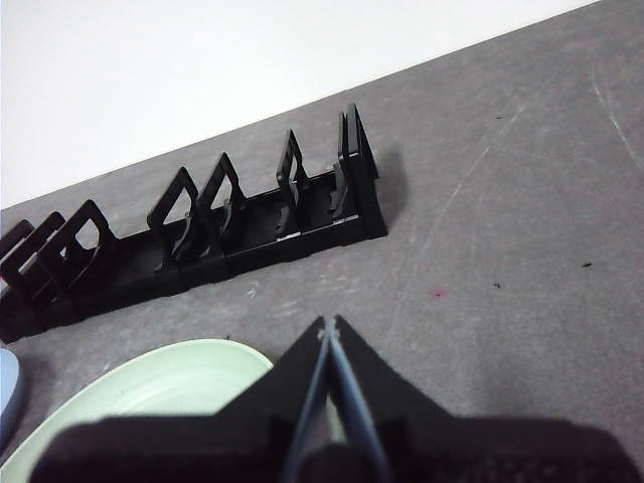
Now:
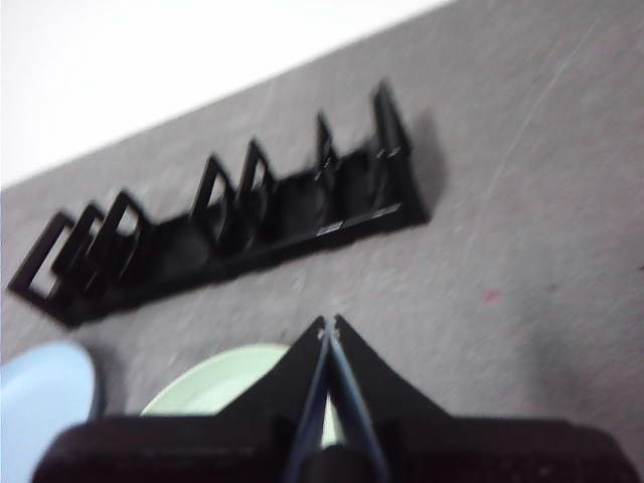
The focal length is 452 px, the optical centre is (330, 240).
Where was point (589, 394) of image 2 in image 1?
[528, 380]
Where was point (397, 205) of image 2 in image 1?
[357, 214]
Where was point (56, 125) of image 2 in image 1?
[43, 157]
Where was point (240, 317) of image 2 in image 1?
[187, 322]
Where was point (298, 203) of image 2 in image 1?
[262, 220]
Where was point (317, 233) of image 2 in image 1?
[277, 240]
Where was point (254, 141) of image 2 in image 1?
[223, 157]
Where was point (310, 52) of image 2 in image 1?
[294, 103]
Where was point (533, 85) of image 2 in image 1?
[492, 123]
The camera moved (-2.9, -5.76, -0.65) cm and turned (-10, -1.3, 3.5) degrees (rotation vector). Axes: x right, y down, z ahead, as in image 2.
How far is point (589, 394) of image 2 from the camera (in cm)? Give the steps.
In image 1: (528, 380)
Lens distortion: small
Corrected for the turn = (528, 380) rotated by (10, 1.3, -3.5) degrees = (539, 286)
Shift in y = 286 − 394 = -108 px
Pixels from centre = 286 − 240 = 46 px
Depth = (focal length × move down − pixels from centre × move ahead) / shift = (452 × (-5.76) − 46 × (-0.65)) / (-108) = (-2603.52 − (-29.9)) / (-108) = -2573.62 / (-108) = 23.8 cm
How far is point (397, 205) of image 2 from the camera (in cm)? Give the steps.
In image 1: (357, 214)
Lens distortion: small
Corrected for the turn = (357, 214) rotated by (10, 1.3, -3.5) degrees = (364, 131)
Shift in y = 131 − 205 = -74 px
Pixels from centre = 131 − 240 = -109 px
Depth = (focal length × move down − pixels from centre × move ahead) / shift = (452 × (-5.76) − (-109) × (-0.65)) / (-74) = (-2603.52 − 70.85) / (-74) = -2674.37 / (-74) = 36.1 cm
